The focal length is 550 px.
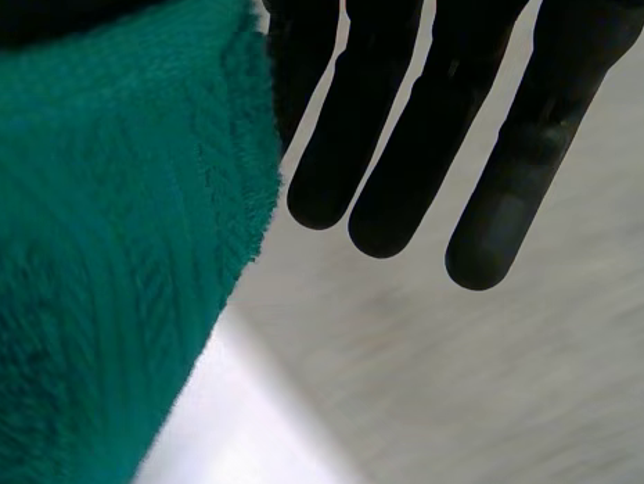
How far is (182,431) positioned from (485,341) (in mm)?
306

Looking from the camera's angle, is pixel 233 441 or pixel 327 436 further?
pixel 327 436

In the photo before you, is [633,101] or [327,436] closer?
[633,101]

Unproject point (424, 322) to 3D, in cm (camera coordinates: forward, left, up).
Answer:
(56.2, -10.5, -8.3)

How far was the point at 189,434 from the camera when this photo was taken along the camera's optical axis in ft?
1.470

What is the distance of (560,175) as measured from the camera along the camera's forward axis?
513mm

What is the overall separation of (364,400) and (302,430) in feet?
0.261

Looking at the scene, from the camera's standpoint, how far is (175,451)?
0.422 m

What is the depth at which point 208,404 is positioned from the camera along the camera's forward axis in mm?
496

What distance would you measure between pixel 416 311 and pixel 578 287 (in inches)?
6.12

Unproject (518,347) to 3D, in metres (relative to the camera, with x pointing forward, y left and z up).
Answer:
(0.542, -0.196, -0.105)

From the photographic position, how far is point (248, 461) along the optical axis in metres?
0.490

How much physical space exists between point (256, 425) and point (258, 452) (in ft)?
0.109

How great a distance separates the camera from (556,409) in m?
0.541

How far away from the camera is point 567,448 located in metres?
0.543

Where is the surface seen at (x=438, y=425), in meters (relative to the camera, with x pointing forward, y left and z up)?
(0.574, -0.124, -0.195)

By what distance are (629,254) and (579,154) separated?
0.339 ft

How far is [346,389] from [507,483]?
19.4cm

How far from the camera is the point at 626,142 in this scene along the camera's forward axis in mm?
496

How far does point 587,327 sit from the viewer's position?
0.524 metres
